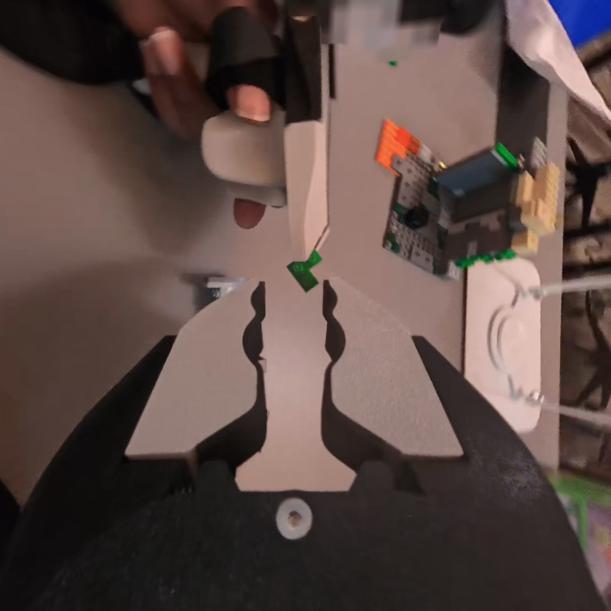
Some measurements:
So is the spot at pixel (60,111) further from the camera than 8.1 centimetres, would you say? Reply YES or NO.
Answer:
YES.
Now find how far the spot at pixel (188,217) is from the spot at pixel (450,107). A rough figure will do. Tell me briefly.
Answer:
Roughly 35 centimetres.
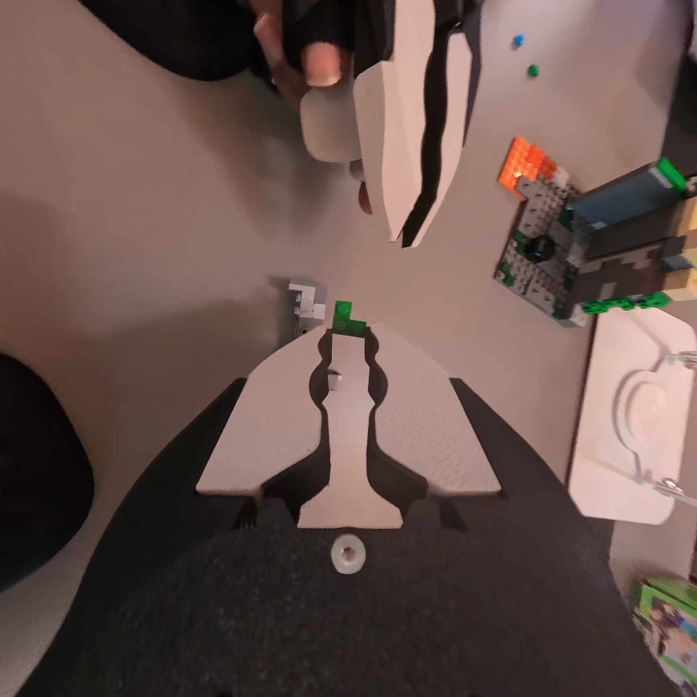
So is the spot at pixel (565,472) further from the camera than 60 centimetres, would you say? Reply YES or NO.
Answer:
NO.
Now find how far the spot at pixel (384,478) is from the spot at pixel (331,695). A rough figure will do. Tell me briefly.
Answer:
Roughly 4 centimetres.
